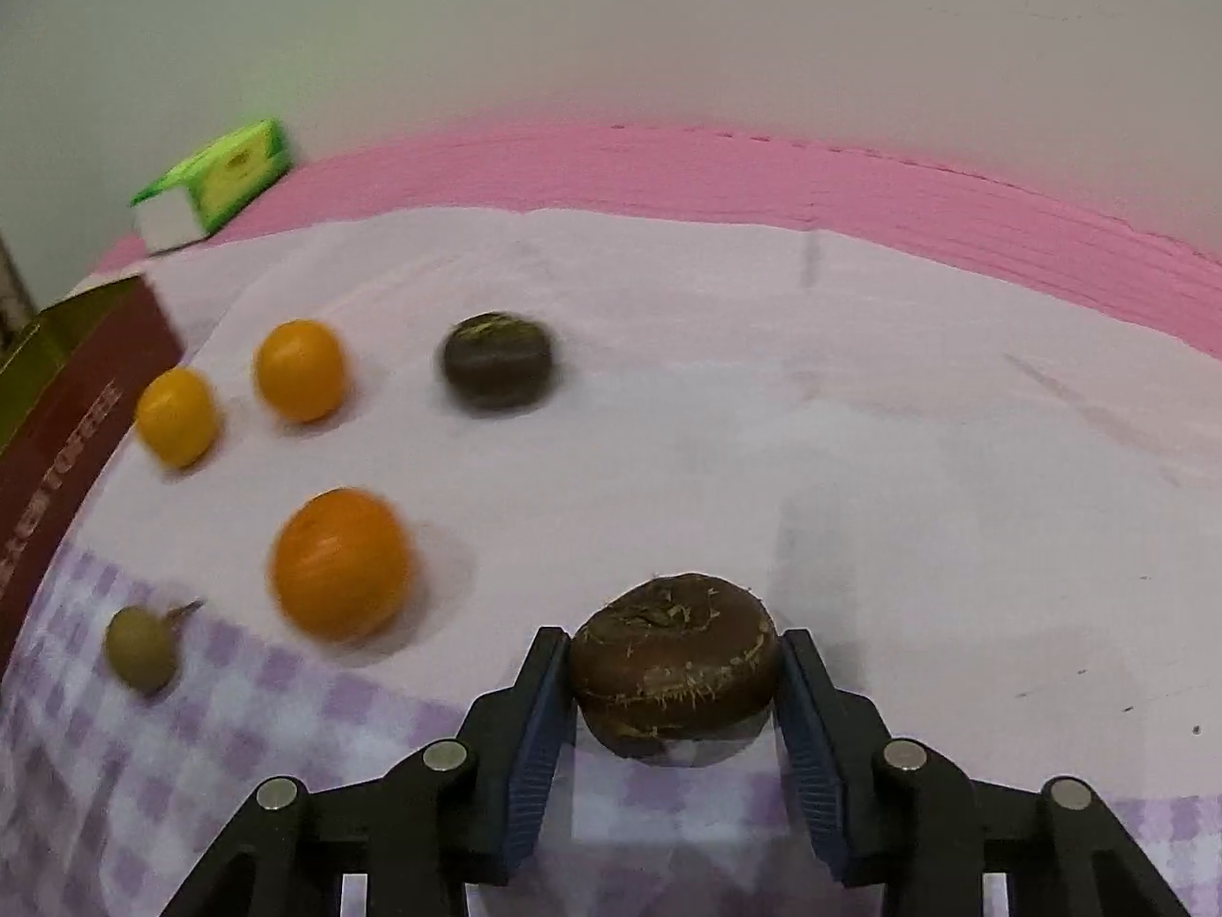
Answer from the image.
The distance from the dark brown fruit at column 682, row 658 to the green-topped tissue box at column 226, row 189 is 0.513 metres.
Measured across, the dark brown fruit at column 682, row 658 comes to 0.039 metres.
